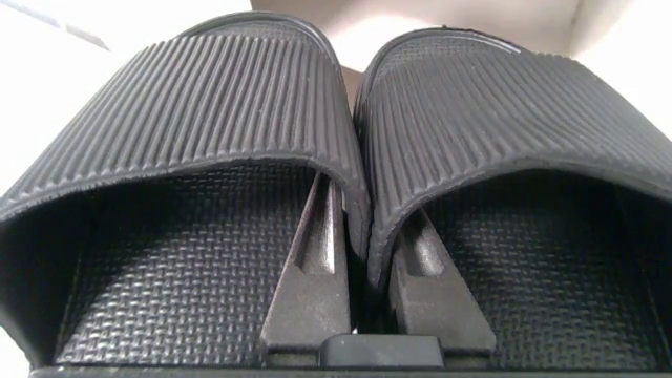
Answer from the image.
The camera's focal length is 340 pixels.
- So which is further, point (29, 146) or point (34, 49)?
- Point (34, 49).
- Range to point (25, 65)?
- 1.31m.
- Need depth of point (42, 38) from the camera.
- 1.36m.
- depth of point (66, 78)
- 1.27m.
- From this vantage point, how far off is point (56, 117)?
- 1.20m.
